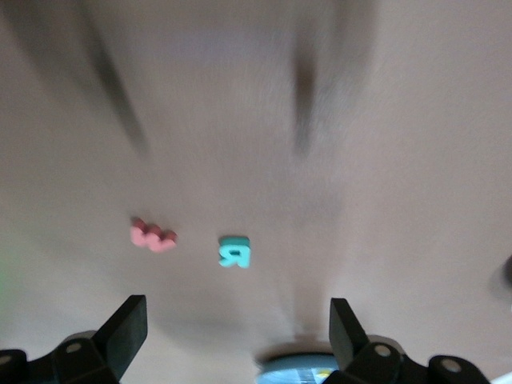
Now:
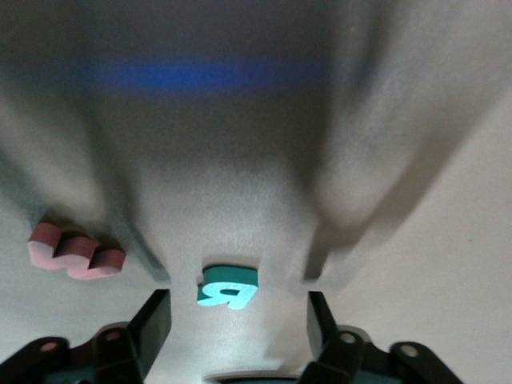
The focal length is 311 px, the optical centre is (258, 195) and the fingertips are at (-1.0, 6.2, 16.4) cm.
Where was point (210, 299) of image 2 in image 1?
[225, 259]
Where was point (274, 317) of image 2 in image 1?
[279, 274]
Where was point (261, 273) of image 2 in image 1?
[251, 238]
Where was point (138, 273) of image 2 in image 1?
[185, 246]
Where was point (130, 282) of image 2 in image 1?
[181, 253]
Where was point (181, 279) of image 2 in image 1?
[208, 247]
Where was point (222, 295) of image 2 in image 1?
[231, 255]
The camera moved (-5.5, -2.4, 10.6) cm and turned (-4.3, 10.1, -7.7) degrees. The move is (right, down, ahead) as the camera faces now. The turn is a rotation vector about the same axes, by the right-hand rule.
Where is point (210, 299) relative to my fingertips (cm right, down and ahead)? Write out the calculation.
In image 1: (225, 259)
Lens distortion: small
Without the rotation = (225, 259) rotated by (4.3, -10.1, 7.7) degrees = (162, 228)
Parallax in y = 228 − 299 = -71 px
Pixels from centre = 228 − 195 = 33 px
Depth = (focal length × move down − pixels from centre × move ahead) / parallax = (311 × (-2.4) − 33 × 10.6) / (-71) = (-746.4 − 349.8) / (-71) = -1096.2 / (-71) = 15.4 cm
Right of the camera = (x − centre x) × depth / focal length = (210 − 258) × 15.4 / 311 = -2.4 cm
Down from the camera = (y − centre y) × depth / focal length = (299 − 195) × 15.4 / 311 = 5.1 cm
From the fingertips = (right, down, depth) − fingertips = (-2.4, 5.1, 15.4) − (-1.0, 6.2, 16.4) = (-1.4, -1.1, -1.0) cm
Between the fingers? maybe
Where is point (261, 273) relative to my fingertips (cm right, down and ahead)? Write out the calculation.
In image 1: (251, 238)
Lens distortion: small
Without the rotation = (251, 238) rotated by (4.3, -10.1, 7.7) degrees = (191, 210)
Parallax in x = 191 − 261 = -70 px
Pixels from centre = 191 − 258 = -67 px
Depth = (focal length × move right − pixels from centre × move ahead) / parallax = (311 × (-5.5) − (-67) × 10.6) / (-70) = (-1710.5 − (-710.2)) / (-70) = -1000.3 / (-70) = 14.3 cm
Right of the camera = (x − centre x) × depth / focal length = (261 − 258) × 14.3 / 311 = 0.1 cm
Down from the camera = (y − centre y) × depth / focal length = (273 − 195) × 14.3 / 311 = 3.6 cm
From the fingertips = (right, down, depth) − fingertips = (0.1, 3.6, 14.3) − (-1.0, 6.2, 16.4) = (1.1, -2.6, -2.1) cm
Between the fingers? no
